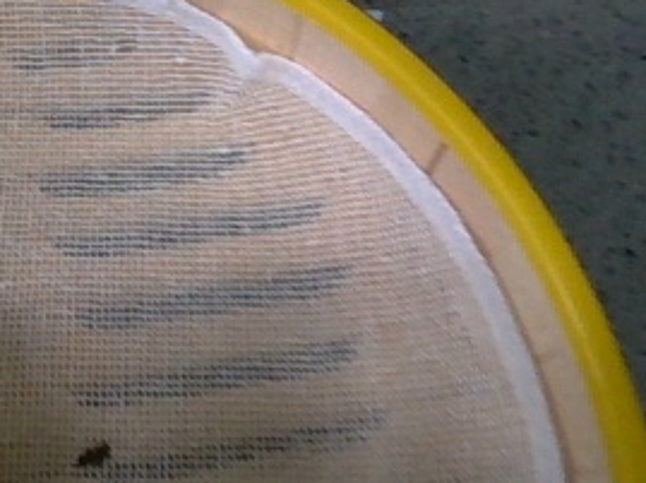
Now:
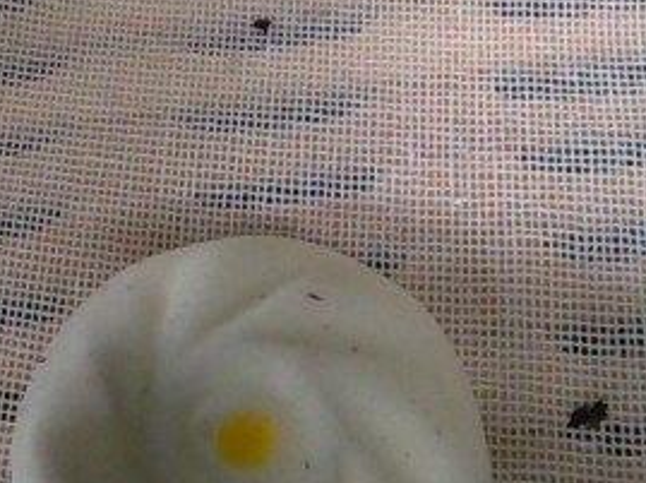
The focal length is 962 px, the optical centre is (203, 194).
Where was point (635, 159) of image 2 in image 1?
[147, 243]
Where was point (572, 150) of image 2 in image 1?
[97, 237]
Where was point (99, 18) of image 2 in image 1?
out of view
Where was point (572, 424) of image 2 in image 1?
[81, 464]
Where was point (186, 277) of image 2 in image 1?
out of view
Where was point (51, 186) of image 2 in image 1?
out of view
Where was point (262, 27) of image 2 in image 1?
out of view
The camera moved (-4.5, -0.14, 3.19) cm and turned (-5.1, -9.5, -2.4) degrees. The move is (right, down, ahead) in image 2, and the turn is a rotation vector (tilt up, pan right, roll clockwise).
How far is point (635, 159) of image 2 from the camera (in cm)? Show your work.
In image 1: (147, 243)
Lens distortion: small
With the camera's turn undone = (147, 243) rotated by (5.1, 9.5, 2.4) degrees = (307, 158)
Disparity in x = 307 - 635 = -328 px
Pixels from centre = 307 - 203 = 104 px
Depth = (focal length * move right - pixels from centre * move ahead) / disparity = (962 * (-4.5) - 104 * 3.19) / (-328) = (-4329 - 331.76) / (-328) = -4660.76 / (-328) = 14.2 cm
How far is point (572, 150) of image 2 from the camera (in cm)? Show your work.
In image 1: (97, 237)
Lens distortion: small
With the camera's turn undone = (97, 237) rotated by (5.1, 9.5, 2.4) degrees = (257, 150)
Disparity in x = 257 - 572 = -315 px
Pixels from centre = 257 - 203 = 54 px
Depth = (focal length * move right - pixels from centre * move ahead) / disparity = (962 * (-4.5) - 54 * 3.19) / (-315) = (-4329 - 172.26) / (-315) = -4501.26 / (-315) = 14.3 cm
